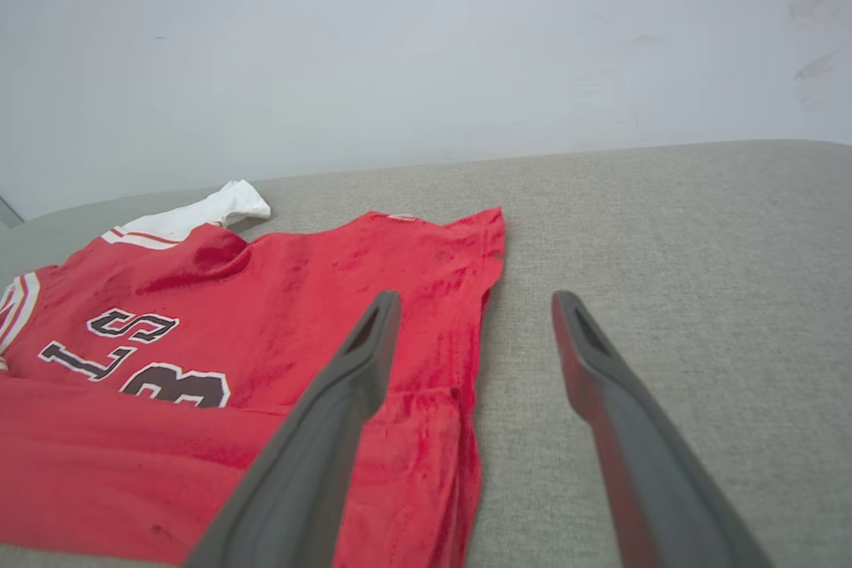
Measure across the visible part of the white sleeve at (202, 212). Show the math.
Real size: about 15.3 cm
Edges: (104, 238), (260, 197)
Apparent size = sqrt((260 - 104)^2 + (238 - 197)^2) = 161 px
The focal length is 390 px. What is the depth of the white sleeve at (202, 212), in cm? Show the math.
Depth = focal length * real size / apparent size = 390 * 15.3 / 161 = 37.1 cm
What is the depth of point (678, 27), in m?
0.45
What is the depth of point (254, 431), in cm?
18.5
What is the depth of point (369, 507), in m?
0.15
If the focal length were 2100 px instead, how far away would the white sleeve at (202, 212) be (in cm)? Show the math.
Depth = focal length * real size / apparent size = 2100 * 15.3 / 161 = 199.6 cm
